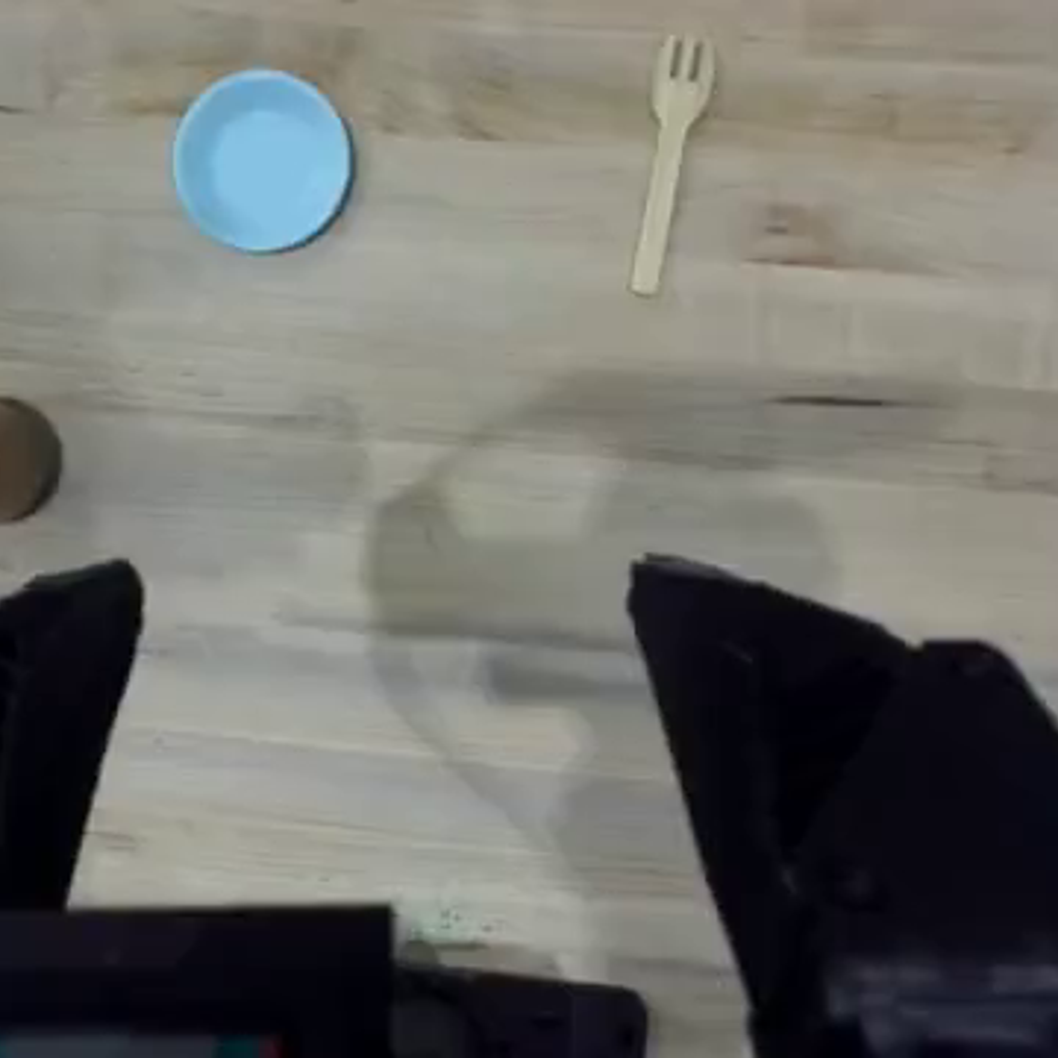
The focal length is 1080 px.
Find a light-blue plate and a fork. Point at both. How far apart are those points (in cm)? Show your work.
Light-blue plate: at (263, 142), depth ≈ 48.2 cm
Fork: at (689, 57), depth ≈ 47.0 cm
Offset in the image plane ≈ 19.0 cm
Depth offset = 48.2 − 47.0 = 1.2 cm
Distance = √(offset in the image plane² + depth offset²) = √(19.0² + 1.2²) = 19.0 cm
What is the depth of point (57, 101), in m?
0.49
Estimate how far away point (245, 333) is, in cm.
49.1
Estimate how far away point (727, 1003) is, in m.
0.49
